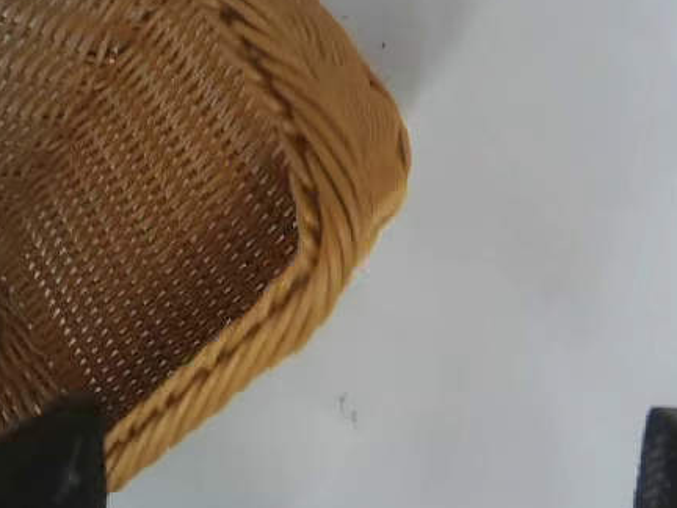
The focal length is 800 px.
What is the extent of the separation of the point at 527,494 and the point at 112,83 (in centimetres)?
23.3

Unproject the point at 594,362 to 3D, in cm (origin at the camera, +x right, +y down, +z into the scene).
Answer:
(9.0, 3.9, 27.4)

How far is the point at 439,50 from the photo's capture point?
11.91 inches

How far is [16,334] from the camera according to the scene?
0.349m

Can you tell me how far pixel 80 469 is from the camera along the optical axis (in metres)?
0.109

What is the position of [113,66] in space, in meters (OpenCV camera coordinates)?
(-0.092, -0.077, 0.331)

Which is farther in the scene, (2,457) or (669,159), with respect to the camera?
(669,159)

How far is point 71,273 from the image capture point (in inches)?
13.78

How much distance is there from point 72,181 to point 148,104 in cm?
4.9

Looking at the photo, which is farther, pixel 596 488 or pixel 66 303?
pixel 66 303

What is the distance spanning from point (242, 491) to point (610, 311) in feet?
0.639

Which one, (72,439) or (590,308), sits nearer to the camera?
(72,439)

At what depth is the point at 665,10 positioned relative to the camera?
25.6cm

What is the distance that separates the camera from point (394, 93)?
315mm

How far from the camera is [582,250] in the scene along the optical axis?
0.901ft

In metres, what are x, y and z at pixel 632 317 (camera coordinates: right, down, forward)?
(0.100, 0.022, 0.266)

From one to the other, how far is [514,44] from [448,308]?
101 mm

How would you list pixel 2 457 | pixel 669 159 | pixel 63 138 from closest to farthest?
pixel 2 457 < pixel 669 159 < pixel 63 138

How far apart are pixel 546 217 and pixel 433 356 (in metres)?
0.071

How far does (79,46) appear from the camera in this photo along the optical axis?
0.321 m

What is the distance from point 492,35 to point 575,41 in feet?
0.104

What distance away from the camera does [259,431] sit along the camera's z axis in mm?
364

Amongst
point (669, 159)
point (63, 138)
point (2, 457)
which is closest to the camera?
point (2, 457)
